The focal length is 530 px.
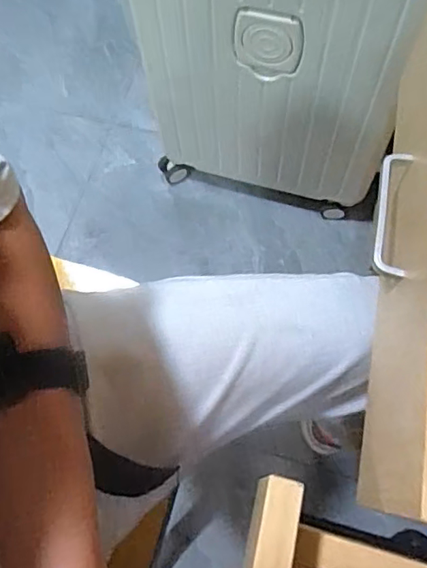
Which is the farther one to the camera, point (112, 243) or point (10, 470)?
point (112, 243)

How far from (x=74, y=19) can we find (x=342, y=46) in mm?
916

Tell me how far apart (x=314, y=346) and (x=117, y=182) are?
0.761 metres

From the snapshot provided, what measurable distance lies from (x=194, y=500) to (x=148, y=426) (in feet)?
1.788

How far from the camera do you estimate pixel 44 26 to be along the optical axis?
129.2cm

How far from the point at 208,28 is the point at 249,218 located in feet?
1.520

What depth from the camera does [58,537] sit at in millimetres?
280

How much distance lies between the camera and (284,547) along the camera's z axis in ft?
0.867

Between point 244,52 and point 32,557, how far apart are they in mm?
654

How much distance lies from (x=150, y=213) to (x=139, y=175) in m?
0.090

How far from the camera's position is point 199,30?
736 millimetres

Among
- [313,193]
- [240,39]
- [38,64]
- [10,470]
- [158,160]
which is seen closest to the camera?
[10,470]

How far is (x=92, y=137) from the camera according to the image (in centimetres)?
117.4

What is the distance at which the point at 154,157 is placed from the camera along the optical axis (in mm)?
1126

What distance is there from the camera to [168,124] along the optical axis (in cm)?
100.4

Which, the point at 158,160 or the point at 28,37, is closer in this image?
the point at 158,160

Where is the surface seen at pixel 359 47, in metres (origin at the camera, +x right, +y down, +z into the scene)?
(0.191, -0.312, 0.653)

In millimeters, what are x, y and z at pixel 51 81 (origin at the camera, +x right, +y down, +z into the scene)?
(-405, -507, 1242)

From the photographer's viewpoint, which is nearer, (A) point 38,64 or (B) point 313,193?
(B) point 313,193

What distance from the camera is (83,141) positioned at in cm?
116.6

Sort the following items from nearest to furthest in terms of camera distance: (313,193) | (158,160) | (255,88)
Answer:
(255,88) → (313,193) → (158,160)

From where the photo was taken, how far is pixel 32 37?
128.9cm

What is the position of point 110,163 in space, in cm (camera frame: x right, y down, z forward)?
(-23.0, -27.3, 114.1)
